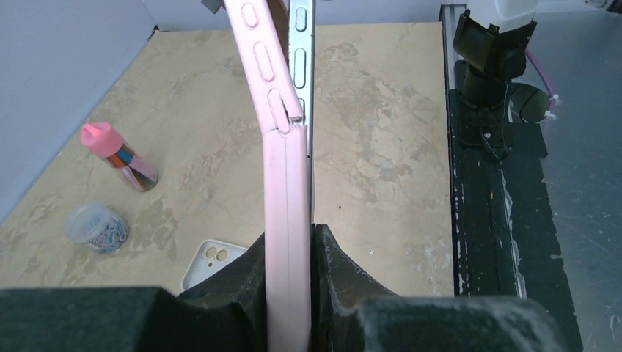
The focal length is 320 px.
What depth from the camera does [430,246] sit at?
39.2cm

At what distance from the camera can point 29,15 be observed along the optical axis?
1.844 feet

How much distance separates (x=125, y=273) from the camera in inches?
16.92

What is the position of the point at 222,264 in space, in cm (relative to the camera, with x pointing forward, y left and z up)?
(41.7, 12.3, -11.3)

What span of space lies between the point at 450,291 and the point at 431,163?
18.3 cm

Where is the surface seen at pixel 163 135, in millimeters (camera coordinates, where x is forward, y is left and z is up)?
(581, 283, 81)

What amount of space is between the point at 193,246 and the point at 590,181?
0.533 meters

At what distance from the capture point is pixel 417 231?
1.330 feet

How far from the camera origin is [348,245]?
1.338ft

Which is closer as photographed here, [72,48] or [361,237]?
[361,237]

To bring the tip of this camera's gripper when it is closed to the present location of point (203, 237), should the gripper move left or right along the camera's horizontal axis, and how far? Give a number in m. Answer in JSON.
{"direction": "left", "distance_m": 0.151}

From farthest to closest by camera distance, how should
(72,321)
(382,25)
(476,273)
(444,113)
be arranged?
(382,25) > (444,113) > (476,273) > (72,321)

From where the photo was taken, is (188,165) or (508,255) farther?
(188,165)

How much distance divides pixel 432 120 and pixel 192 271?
424mm

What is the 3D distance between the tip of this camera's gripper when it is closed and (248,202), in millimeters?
334

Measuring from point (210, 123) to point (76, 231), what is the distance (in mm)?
269

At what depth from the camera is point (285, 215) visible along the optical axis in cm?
8.1

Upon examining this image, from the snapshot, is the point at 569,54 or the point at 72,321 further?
the point at 569,54

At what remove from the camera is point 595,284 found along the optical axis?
1.099 feet

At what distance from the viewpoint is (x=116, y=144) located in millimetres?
434

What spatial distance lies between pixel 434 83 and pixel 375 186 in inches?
9.47

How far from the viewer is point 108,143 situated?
1.388ft

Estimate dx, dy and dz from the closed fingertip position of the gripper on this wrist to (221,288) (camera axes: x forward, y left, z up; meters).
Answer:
(-0.073, 0.015, -0.001)

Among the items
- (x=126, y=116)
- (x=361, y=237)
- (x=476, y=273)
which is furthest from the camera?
(x=126, y=116)

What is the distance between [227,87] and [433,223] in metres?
0.467

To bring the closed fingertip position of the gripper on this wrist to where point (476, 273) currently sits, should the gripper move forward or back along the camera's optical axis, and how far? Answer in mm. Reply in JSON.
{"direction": "forward", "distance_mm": 214}

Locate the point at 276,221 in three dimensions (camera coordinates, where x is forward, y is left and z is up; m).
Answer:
(0.082, 0.010, -0.011)
